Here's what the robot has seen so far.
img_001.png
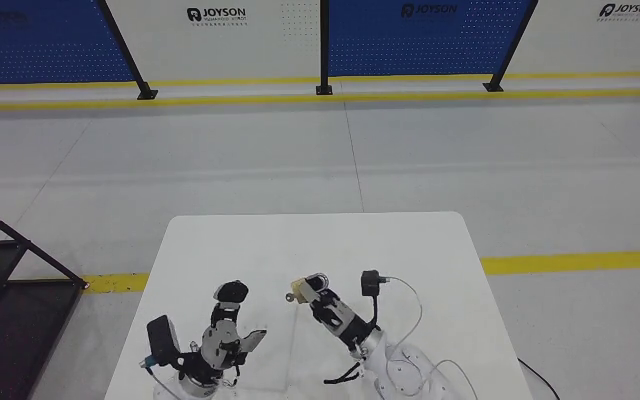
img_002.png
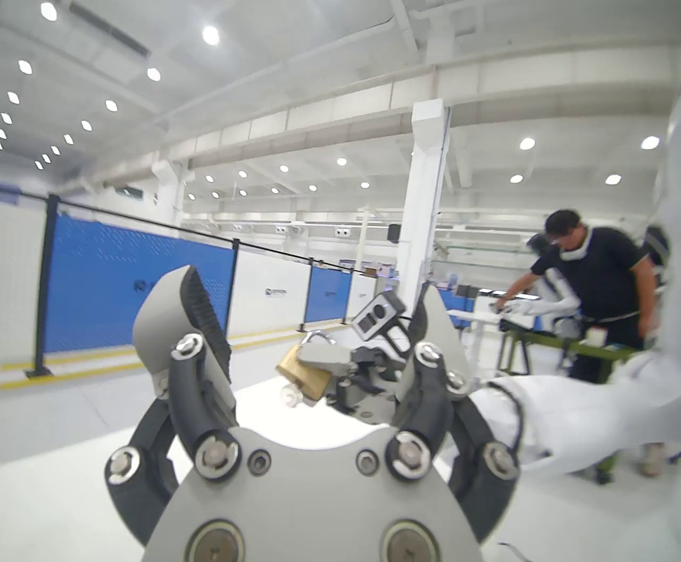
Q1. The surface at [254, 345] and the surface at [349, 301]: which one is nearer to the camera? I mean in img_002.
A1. The surface at [254, 345].

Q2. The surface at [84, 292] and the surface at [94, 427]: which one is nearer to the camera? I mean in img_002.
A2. The surface at [94, 427].

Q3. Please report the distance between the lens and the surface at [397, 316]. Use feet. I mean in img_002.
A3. 1.0 ft.

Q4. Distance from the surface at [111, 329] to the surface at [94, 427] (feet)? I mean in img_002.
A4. 2.8 ft.

